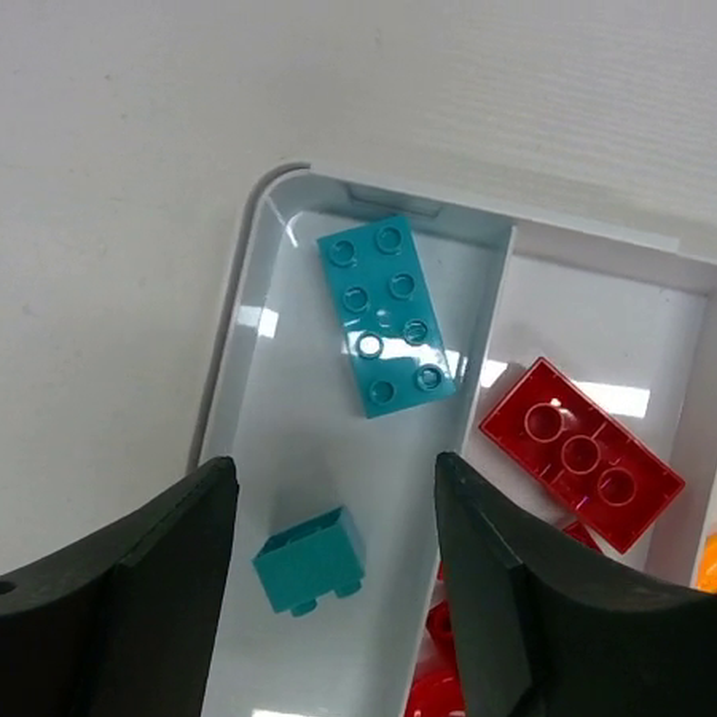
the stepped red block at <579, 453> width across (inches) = 1.2
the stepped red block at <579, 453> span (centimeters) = 6.3
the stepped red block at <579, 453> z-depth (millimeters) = 209
